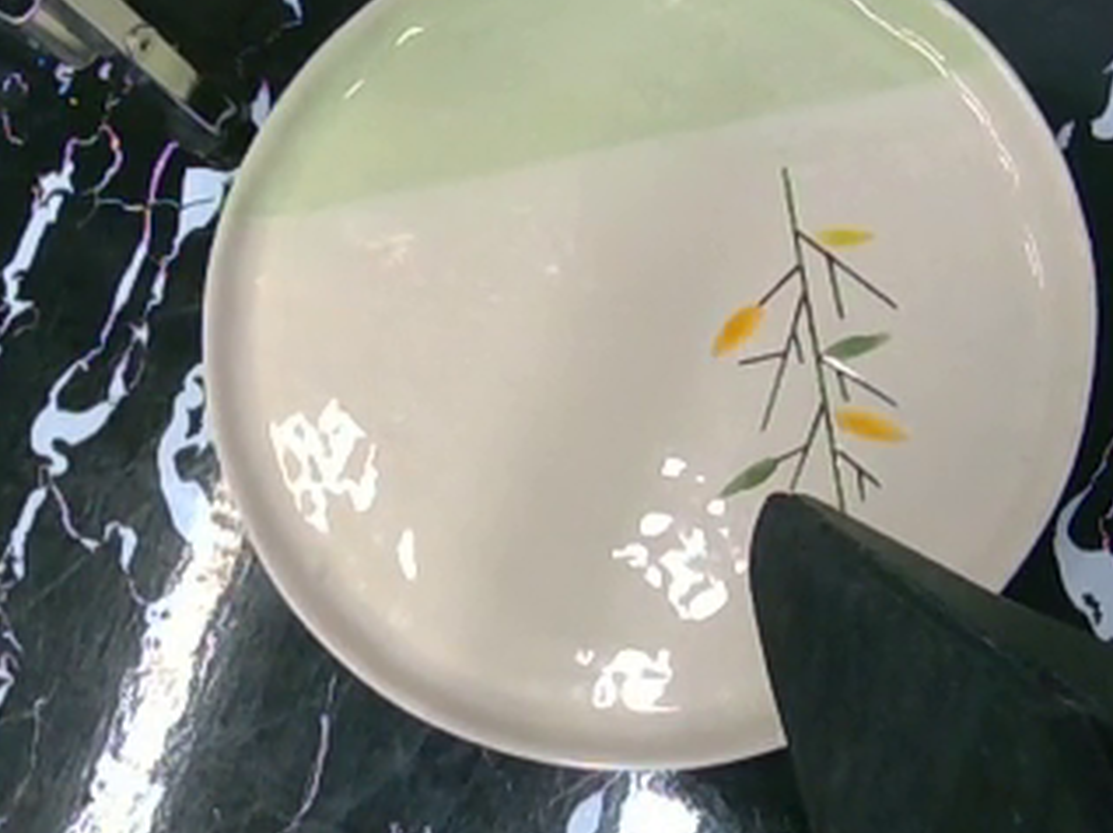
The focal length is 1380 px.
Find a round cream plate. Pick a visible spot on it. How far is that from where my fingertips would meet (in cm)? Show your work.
Where the fingertips would meet: at (358, 530), depth ~ 14.9 cm
Round cream plate: at (652, 222), depth ~ 33.5 cm
Ahead = object depth - fingertip depth = 33.5 - 14.9 = 18.6 cm
Right of the fingertips ~ 7.0 cm
Down from the fingertips ~ -5.1 cm
Total distance = sqrt(ahead**2 + right**2 + down**2) = sqrt(18.6**2 + 7.0**2 + (-5.1)**2) = 20.5 cm
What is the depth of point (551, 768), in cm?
32.7
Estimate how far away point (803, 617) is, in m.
0.132
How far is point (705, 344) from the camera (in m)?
0.326
